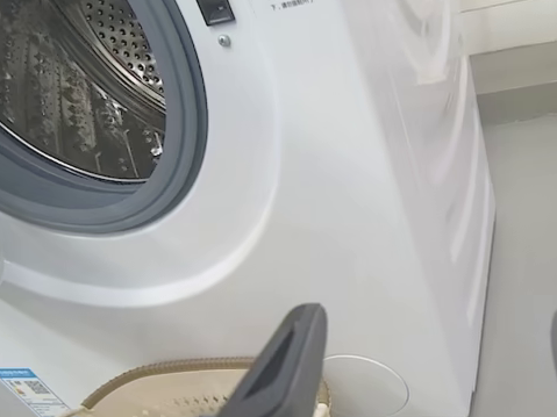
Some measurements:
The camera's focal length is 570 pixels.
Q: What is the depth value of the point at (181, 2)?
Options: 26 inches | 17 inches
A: 17 inches
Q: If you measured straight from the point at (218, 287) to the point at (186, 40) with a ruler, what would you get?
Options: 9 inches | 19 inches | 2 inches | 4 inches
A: 9 inches
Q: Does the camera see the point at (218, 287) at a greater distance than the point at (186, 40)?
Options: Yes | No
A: Yes
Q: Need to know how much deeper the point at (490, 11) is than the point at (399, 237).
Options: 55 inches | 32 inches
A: 32 inches
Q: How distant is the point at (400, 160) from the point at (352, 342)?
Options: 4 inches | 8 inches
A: 8 inches
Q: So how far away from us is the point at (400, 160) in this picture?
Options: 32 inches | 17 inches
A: 17 inches
